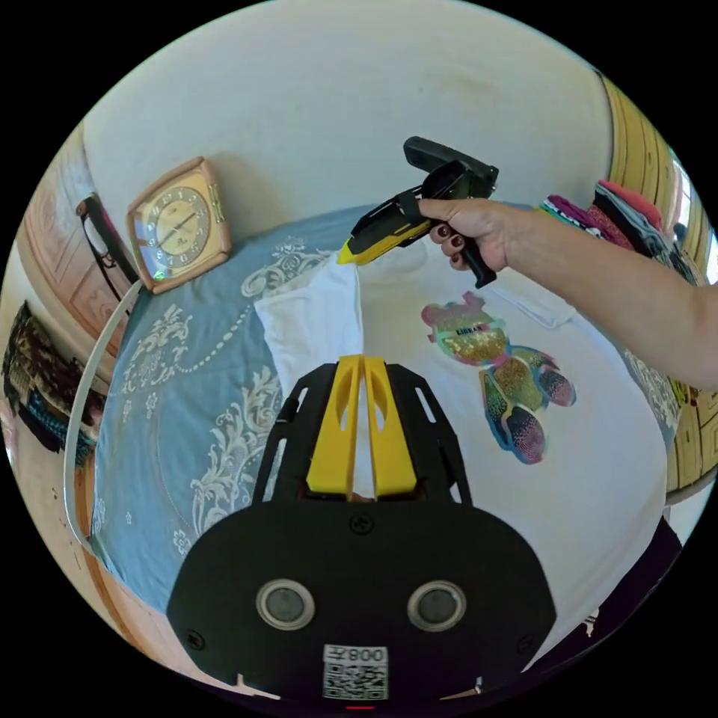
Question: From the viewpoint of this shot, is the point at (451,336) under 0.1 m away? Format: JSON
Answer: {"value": false}

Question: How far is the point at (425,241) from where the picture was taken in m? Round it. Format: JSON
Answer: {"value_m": 0.43}

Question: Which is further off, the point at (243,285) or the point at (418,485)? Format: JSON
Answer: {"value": "point at (243,285)"}

